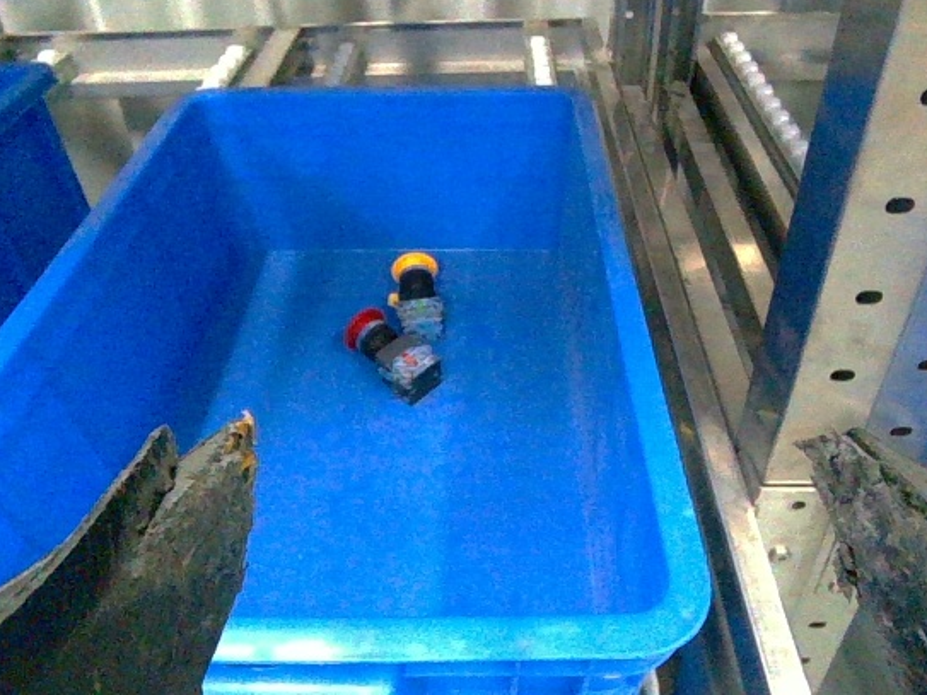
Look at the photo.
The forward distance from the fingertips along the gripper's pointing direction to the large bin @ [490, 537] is 22 centimeters.
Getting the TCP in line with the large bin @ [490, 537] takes 1 centimeter to the left and 28 centimeters down.
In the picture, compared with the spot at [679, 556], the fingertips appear higher.
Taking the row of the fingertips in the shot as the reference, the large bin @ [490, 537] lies below it.
